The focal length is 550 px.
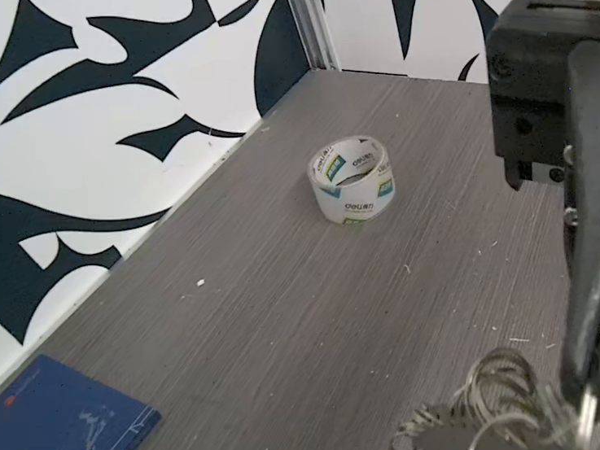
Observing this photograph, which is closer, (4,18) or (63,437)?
(63,437)

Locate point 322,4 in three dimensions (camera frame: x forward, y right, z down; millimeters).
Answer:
(877, 42, -325)

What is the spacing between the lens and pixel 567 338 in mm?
96

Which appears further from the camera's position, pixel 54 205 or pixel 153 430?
pixel 54 205

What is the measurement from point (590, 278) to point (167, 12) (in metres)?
0.703

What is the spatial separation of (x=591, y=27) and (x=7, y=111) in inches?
23.37

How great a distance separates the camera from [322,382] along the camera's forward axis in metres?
0.484

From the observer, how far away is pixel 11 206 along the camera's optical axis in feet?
2.095

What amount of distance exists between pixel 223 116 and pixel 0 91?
25.9 centimetres

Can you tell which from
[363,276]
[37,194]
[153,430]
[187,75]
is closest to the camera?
[153,430]

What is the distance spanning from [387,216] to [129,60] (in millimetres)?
335

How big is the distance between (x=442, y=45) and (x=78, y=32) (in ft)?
1.478

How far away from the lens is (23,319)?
663 mm

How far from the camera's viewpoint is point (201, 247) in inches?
26.20

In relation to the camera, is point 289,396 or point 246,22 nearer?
point 289,396

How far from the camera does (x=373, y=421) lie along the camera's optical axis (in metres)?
0.440

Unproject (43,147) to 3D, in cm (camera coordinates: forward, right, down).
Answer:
(65.1, -23.1, -7.5)

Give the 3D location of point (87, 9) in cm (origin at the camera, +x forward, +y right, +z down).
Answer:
(65.9, -20.1, -21.1)

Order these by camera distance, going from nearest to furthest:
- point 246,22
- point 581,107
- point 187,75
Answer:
point 581,107
point 187,75
point 246,22

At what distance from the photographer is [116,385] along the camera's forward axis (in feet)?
1.852

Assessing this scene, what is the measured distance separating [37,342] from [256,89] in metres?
0.389

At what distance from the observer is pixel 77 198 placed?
0.685 m

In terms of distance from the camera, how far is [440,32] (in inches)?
30.99
